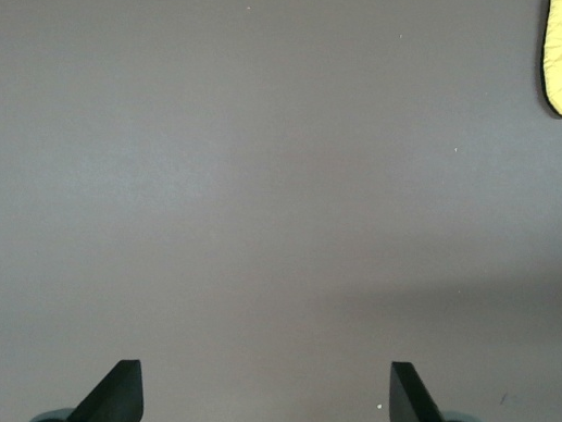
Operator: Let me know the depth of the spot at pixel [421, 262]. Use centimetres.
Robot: ~60.5 cm
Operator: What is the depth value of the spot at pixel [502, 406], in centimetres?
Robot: ~60.8 cm
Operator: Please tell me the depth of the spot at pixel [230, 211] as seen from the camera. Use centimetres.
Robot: ~60.6 cm
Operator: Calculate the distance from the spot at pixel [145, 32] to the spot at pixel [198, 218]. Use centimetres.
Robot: ~27.1 cm
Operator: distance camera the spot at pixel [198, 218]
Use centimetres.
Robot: ~60.6 cm
